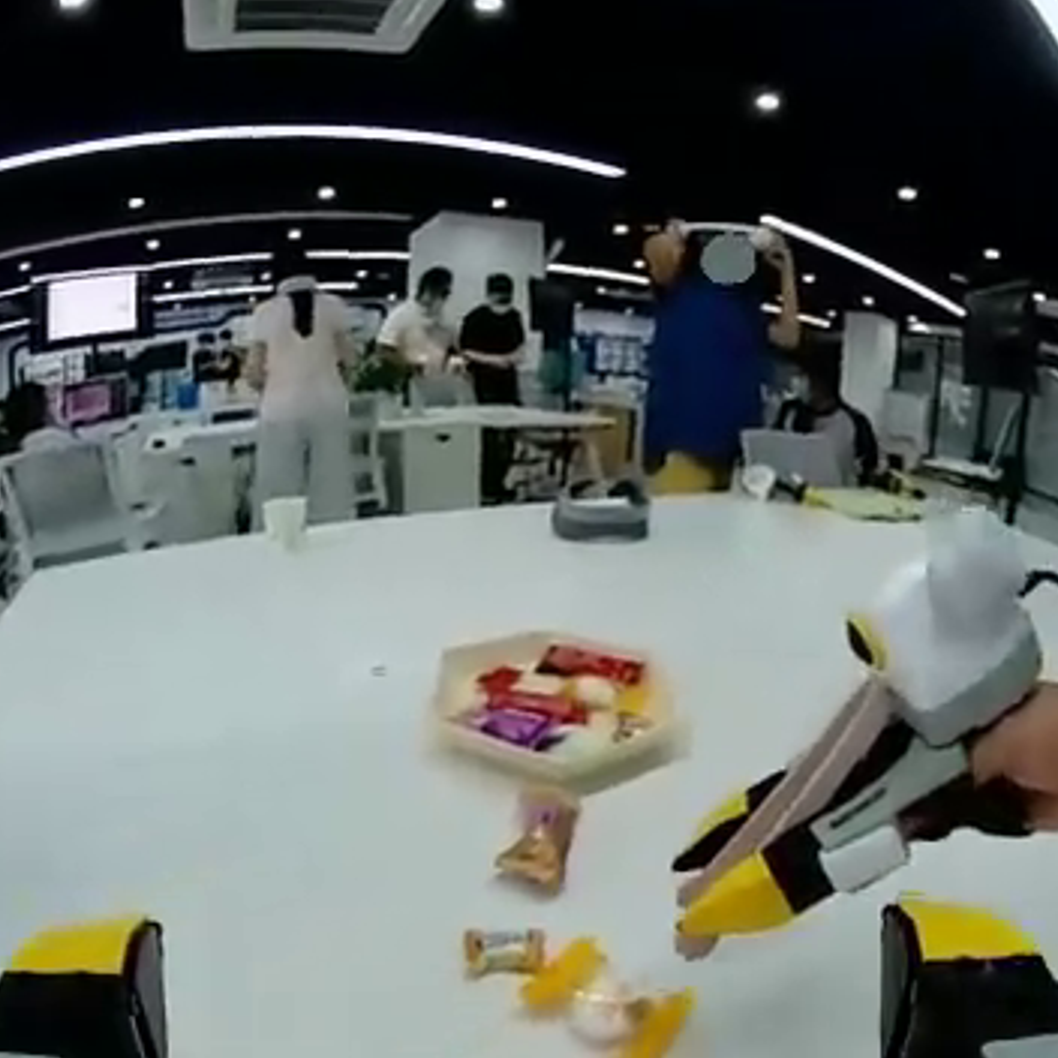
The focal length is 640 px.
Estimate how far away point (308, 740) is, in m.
0.48
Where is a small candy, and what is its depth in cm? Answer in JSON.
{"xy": [488, 951], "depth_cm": 29.9}
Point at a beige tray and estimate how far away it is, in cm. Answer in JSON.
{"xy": [470, 659], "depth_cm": 57.4}
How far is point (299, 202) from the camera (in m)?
4.45
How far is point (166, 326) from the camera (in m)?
5.19
